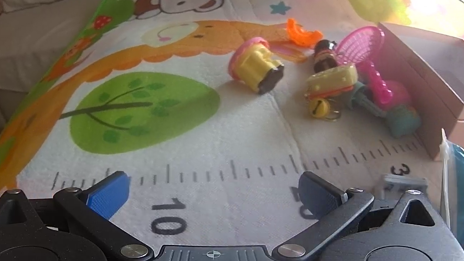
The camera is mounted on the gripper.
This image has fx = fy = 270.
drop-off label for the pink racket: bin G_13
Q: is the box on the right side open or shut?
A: the box looks open.
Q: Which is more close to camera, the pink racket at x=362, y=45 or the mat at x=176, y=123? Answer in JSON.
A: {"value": "mat"}
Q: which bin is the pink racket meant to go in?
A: it's meant to go in bin G_13.
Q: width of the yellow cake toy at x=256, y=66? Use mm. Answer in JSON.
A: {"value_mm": 57}
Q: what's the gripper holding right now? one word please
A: nothing
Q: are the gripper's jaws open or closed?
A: they're wide open
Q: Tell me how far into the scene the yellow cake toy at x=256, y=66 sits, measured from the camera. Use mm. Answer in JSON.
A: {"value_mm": 269}
